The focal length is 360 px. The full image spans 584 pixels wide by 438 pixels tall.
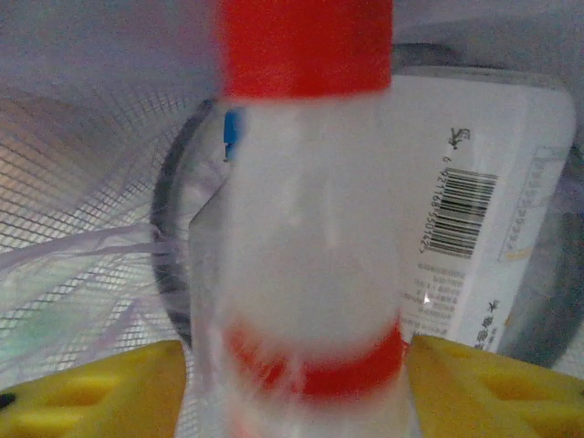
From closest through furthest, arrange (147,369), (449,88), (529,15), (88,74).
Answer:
(147,369) → (449,88) → (529,15) → (88,74)

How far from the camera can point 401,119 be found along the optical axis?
0.358 ft

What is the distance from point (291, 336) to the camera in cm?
8.1

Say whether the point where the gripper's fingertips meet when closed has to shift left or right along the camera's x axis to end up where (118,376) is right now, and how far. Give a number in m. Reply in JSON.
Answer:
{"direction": "left", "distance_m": 0.036}

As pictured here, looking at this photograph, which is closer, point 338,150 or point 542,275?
point 338,150

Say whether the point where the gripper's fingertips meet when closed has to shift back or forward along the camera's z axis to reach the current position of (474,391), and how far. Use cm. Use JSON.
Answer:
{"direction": "back", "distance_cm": 3.1}

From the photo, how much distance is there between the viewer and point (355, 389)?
8.1 centimetres

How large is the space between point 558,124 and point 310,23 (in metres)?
0.078

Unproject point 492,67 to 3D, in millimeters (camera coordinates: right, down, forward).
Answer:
(86, -65, 152)

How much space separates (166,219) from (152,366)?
13.6 cm

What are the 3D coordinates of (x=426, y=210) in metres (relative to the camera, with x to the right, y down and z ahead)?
(0.041, -0.003, 0.110)

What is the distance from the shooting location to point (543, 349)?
18.5cm

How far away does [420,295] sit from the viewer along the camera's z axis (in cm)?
11.8

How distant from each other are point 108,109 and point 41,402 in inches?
6.10

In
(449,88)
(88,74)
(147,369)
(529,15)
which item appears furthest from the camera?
(88,74)

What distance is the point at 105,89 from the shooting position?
17.5 centimetres

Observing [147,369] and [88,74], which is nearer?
[147,369]

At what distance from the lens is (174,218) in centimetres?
20.0

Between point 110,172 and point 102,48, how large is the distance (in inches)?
2.43

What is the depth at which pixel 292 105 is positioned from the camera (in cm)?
7.4

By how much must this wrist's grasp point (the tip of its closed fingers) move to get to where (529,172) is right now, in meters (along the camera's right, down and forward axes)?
(0.067, -0.049, 0.009)

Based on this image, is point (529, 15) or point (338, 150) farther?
point (529, 15)

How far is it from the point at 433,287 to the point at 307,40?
0.279ft

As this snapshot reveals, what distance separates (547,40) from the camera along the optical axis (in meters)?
0.146

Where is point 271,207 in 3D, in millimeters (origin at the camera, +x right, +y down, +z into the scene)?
(-5, -3, 81)

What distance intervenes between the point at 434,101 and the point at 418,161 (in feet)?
0.059

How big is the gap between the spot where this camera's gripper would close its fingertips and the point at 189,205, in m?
0.126
